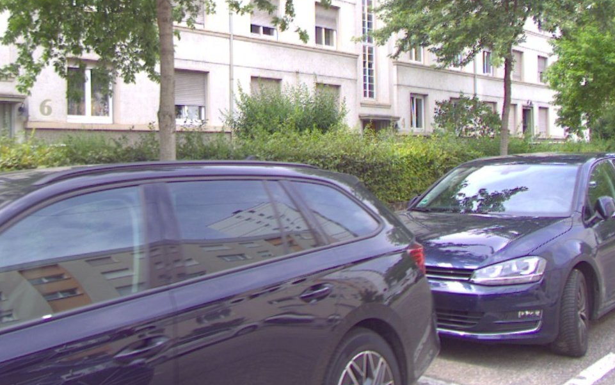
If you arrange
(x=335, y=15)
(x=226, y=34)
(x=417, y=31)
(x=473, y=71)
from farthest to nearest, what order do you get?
1. (x=473, y=71)
2. (x=335, y=15)
3. (x=226, y=34)
4. (x=417, y=31)

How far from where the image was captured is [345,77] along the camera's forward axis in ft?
83.7

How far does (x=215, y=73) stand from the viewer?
20033 mm

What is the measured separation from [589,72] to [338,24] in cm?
964

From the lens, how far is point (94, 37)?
10948 millimetres

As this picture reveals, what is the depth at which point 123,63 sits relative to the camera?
11.4 m

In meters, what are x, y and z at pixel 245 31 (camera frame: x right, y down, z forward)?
(-2.06, -5.18, 20.93)

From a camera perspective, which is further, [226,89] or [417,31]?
[226,89]

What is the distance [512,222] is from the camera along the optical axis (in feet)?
17.3

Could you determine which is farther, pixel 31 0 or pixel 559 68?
pixel 559 68

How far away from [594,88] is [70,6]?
24.0 metres

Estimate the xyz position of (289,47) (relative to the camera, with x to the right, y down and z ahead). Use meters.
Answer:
(-0.66, -4.99, 22.74)

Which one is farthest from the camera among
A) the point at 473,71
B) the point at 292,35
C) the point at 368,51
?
the point at 473,71

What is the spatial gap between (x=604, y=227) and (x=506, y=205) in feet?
2.46

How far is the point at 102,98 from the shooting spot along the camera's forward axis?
60.3ft

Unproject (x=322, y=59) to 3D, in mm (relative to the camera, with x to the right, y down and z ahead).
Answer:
(547, -4855, 24321)

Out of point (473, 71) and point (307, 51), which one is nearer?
point (307, 51)

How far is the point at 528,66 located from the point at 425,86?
11.8 meters

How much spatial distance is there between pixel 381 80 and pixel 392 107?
123 centimetres

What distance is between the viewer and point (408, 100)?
95.8 feet

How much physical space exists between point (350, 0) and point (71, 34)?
17.3 m

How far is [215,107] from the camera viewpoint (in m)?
20.1

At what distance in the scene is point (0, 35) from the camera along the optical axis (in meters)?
9.99
